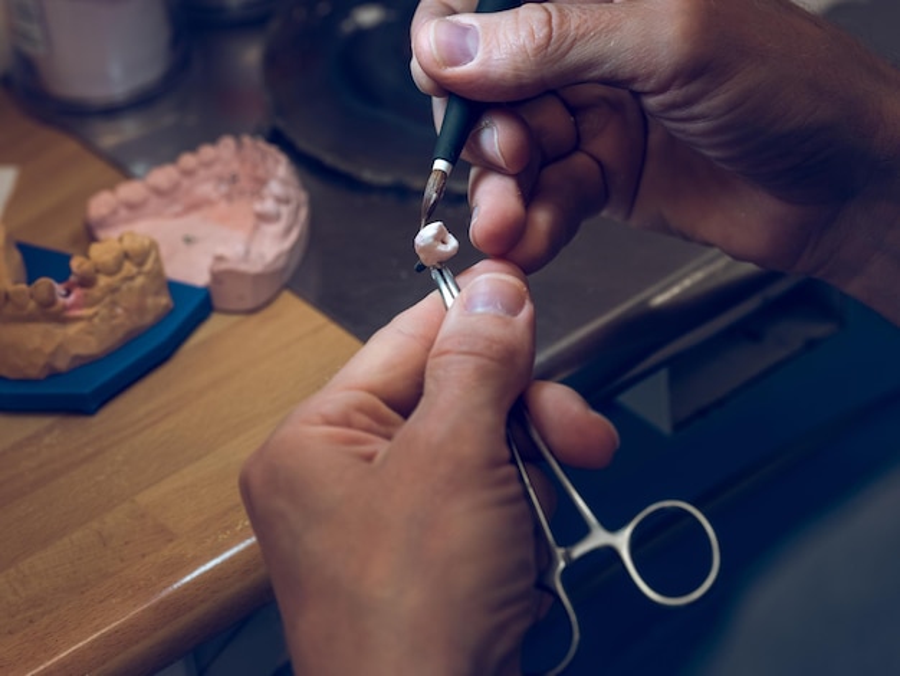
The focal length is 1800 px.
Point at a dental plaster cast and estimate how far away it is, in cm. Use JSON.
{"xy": [216, 219], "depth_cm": 52.2}
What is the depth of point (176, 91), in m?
0.609
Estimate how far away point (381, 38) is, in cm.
61.9
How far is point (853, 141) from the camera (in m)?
0.472
